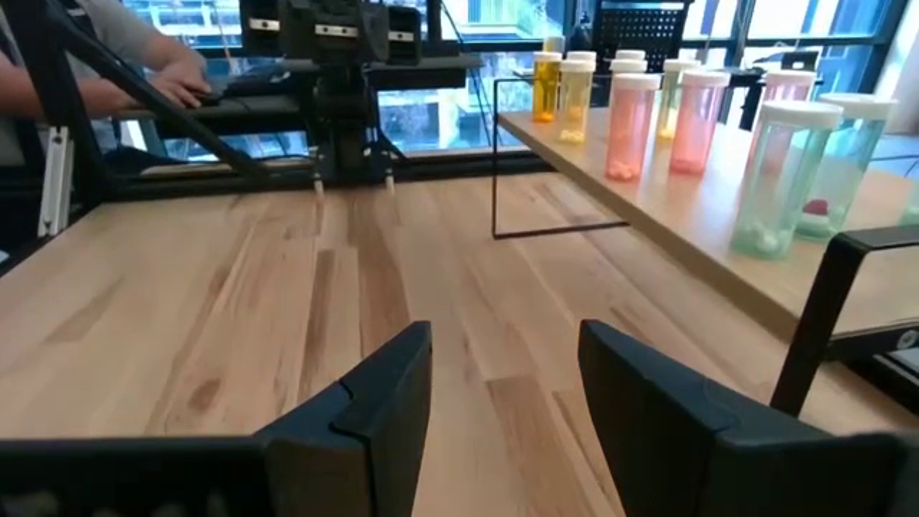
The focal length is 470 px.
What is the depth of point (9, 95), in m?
0.932
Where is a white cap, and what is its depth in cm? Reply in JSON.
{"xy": [801, 114], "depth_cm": 17.0}
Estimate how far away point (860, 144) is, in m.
0.190
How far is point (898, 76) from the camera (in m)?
4.005
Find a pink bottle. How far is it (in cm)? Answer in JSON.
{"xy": [704, 81], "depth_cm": 27.5}
